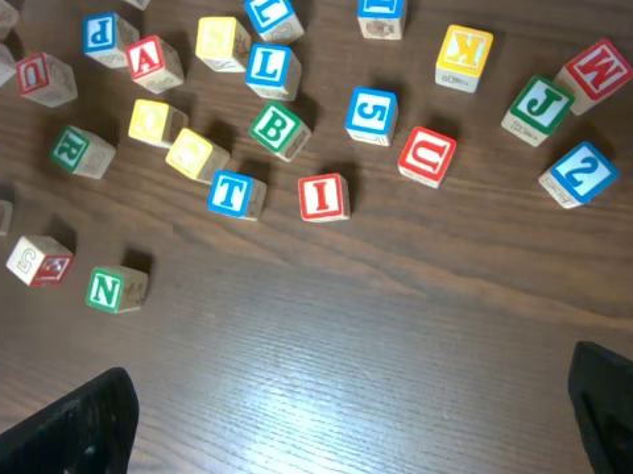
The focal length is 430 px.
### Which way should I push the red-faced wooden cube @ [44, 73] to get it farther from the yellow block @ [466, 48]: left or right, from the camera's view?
Left.

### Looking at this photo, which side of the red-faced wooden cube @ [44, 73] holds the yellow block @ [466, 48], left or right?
Right.

